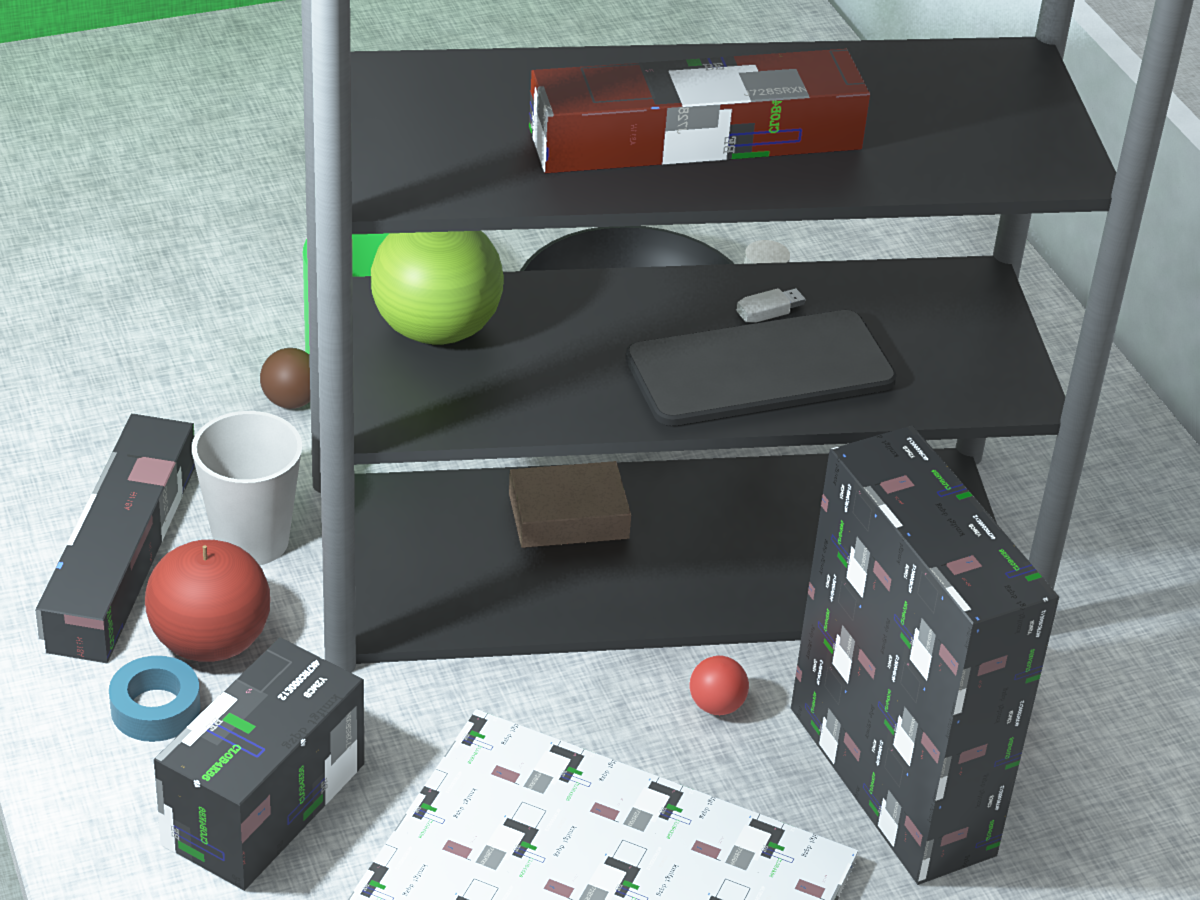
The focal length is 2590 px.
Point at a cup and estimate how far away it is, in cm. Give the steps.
Pixel: (249, 480)
Opposite edges: (233, 543), (252, 411)
Size in the image = √((252 - 233)² + (543 - 411)²) = 133 px
Real size ≈ 8.6 cm
Depth = focal length · real size / size in the image = 2590 · 8.6 / 133 = 167.5 cm
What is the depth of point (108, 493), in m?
1.672
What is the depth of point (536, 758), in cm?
155.7
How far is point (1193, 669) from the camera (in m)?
1.661
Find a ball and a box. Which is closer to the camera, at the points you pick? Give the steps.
Ball: at (287, 378), depth ≈ 177.6 cm
Box: at (260, 762), depth ≈ 145.8 cm
Compare the depths: 145.8 < 177.6
Answer: box
